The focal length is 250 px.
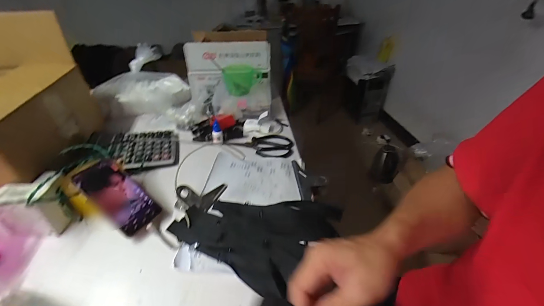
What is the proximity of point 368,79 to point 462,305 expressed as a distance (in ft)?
6.536

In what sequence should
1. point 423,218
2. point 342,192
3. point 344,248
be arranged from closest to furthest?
point 344,248 < point 423,218 < point 342,192

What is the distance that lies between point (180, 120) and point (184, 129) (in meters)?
0.028

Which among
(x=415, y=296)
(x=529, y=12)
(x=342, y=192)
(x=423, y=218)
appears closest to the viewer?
(x=423, y=218)

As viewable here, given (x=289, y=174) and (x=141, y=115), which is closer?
(x=289, y=174)

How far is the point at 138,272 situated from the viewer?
0.393 m

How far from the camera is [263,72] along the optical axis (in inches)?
33.38

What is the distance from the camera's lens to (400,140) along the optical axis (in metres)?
2.075

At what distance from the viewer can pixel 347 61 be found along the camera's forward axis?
2.254 meters

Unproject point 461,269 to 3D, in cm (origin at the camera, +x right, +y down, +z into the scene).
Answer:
(28.8, 17.7, 37.8)

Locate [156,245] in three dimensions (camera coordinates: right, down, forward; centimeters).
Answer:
(-19.8, 15.9, 42.8)

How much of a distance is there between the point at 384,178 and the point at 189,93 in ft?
4.517

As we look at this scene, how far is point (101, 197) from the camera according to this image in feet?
1.474

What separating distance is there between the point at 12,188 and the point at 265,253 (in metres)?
0.448

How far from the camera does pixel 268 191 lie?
532 millimetres

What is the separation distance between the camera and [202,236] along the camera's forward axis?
422mm

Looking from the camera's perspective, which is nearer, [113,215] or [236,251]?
[236,251]

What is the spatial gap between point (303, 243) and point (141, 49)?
2.620ft

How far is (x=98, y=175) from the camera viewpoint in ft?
1.541

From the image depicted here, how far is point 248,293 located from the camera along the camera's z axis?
1.205 feet

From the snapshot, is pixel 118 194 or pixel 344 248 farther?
pixel 118 194

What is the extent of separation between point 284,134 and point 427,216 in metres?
0.444

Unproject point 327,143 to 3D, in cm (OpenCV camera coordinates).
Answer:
(49.6, -8.8, 223.0)
